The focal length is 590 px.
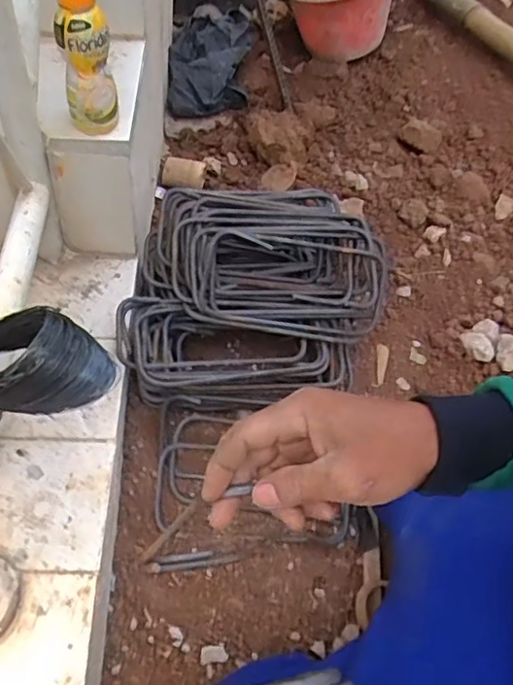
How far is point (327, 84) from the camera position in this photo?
1270 mm

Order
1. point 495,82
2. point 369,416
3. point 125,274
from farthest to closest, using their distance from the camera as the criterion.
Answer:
point 495,82
point 125,274
point 369,416

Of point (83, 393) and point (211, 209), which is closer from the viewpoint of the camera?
point (83, 393)

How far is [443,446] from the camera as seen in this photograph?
1.210 feet

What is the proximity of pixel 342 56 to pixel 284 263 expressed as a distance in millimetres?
674

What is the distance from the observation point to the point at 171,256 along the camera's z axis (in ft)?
2.582

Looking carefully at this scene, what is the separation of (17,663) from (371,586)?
1.296 feet

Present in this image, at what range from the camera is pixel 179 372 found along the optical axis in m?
0.753

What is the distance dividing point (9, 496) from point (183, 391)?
0.234m

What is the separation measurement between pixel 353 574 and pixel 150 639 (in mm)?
252

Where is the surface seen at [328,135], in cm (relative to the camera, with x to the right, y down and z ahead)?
(14.5, -41.6, 116.9)

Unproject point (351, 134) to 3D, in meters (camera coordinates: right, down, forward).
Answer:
(0.192, -0.422, 1.182)

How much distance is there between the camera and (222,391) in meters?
0.770

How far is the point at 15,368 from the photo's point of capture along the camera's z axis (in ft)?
1.602

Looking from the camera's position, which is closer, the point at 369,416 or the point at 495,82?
the point at 369,416

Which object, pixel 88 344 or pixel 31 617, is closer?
pixel 88 344

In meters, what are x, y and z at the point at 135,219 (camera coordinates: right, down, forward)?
(-0.172, -0.175, 0.823)

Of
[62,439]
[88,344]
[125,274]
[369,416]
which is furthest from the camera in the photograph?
[125,274]

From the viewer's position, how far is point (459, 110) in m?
1.201

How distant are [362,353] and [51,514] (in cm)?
50.8

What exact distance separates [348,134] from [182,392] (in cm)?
69.7

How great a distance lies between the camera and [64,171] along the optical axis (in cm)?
73.8

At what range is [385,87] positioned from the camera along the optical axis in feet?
4.058
